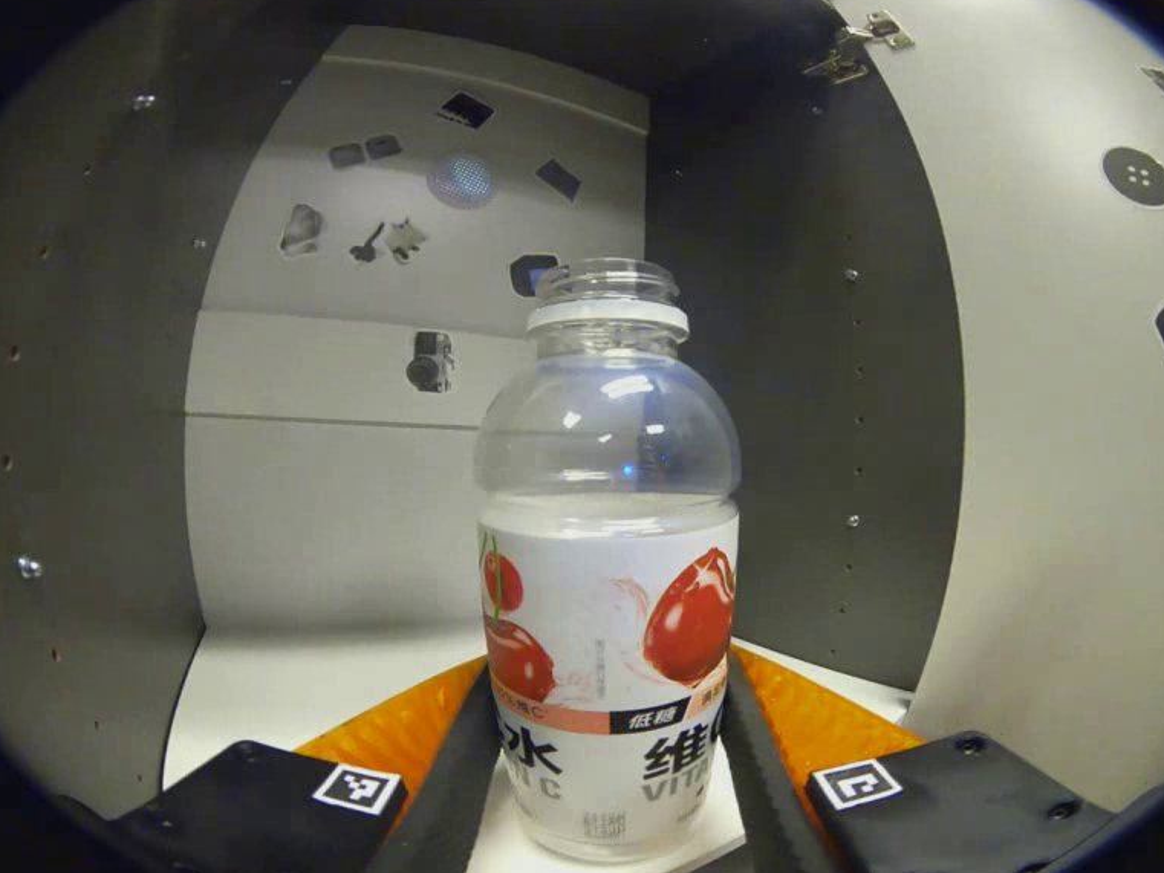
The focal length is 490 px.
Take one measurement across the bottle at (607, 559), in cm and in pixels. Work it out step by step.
Physical size ≈ 5.7 cm
Endpoints: (479, 565), (737, 554)
Apparent size = √((737 - 479)² + (565 - 554)²) = 258 px
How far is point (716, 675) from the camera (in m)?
0.104
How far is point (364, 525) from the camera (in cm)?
29.1
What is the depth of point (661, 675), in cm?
9.4
